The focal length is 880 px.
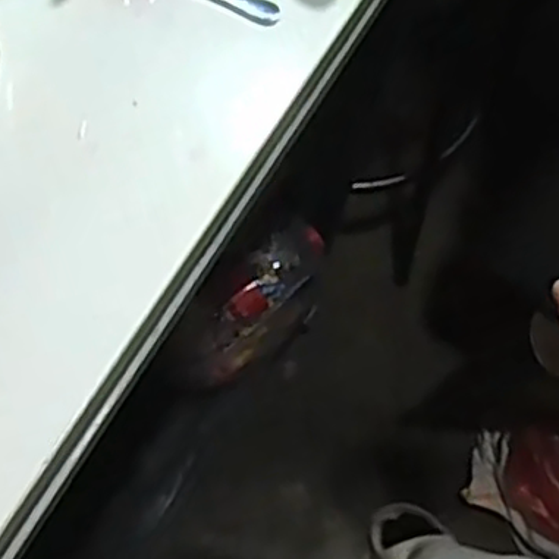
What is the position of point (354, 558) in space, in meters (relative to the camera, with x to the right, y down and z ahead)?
(0.116, 0.433, 1.384)

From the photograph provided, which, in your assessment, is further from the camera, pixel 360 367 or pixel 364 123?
pixel 360 367

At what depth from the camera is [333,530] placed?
1401 mm

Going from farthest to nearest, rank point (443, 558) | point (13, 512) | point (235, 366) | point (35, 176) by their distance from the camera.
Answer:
point (235, 366)
point (443, 558)
point (35, 176)
point (13, 512)

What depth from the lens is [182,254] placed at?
48.9 cm

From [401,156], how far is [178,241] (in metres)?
0.79

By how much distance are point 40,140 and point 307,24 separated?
0.571ft

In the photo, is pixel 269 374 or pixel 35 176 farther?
pixel 269 374

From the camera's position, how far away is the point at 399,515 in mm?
1330

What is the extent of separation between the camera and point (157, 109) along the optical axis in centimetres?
51.4

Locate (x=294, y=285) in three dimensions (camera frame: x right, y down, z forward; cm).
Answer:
(1.8, 0.7, 111.3)

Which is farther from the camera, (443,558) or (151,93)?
(443,558)

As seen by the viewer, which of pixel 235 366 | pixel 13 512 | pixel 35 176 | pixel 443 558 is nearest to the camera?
pixel 13 512

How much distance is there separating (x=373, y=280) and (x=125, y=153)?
1018 millimetres

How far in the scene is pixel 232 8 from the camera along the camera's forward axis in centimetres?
53.4

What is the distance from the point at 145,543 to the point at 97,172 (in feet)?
2.70

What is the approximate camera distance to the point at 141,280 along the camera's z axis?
48.4 centimetres

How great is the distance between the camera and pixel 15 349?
0.47m

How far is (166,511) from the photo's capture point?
4.035 ft

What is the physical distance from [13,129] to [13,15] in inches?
2.96

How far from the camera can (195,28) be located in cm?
52.9

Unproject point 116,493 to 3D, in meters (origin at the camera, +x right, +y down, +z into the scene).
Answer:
(-0.220, 0.289, 1.182)

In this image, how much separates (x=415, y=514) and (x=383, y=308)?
0.34 metres
